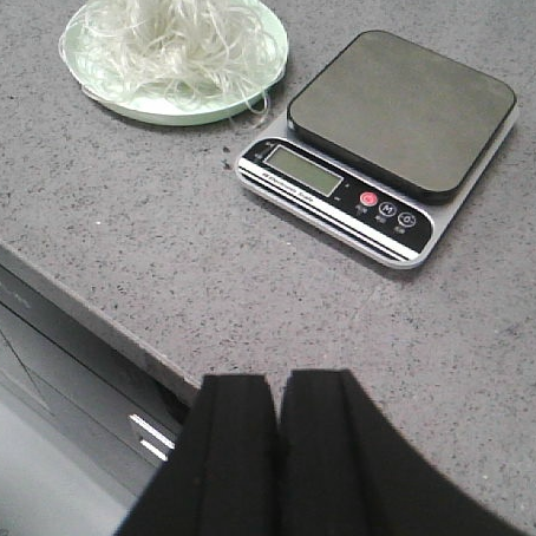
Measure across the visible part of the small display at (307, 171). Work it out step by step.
Physical span ≈ 5.4 cm
Opposite edges: (271, 152), (336, 188)
Span in pixels = sqrt((336 - 271)^2 + (188 - 152)^2) = 74 px
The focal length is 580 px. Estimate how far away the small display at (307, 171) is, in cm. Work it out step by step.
Depth = focal length * physical span / span in pixels = 580 * 5.4 / 74 = 42.3 cm
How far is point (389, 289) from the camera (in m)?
0.38
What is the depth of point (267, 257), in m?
0.39
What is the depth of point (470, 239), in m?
0.41
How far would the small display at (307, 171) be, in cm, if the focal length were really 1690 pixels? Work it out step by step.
Depth = focal length * physical span / span in pixels = 1690 * 5.4 / 74 = 123.3 cm
